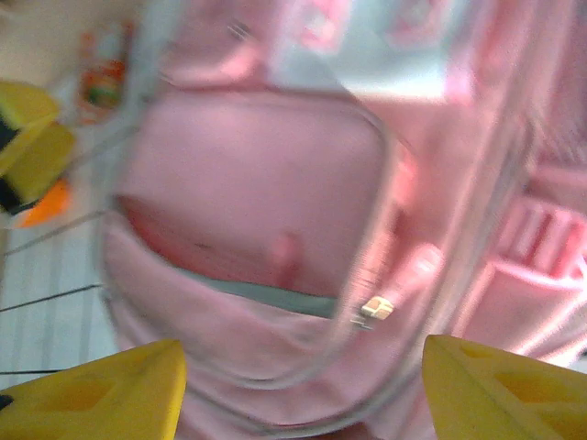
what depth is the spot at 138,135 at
about 29.4 cm
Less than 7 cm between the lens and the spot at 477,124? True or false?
false
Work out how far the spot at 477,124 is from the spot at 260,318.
about 14.1 cm
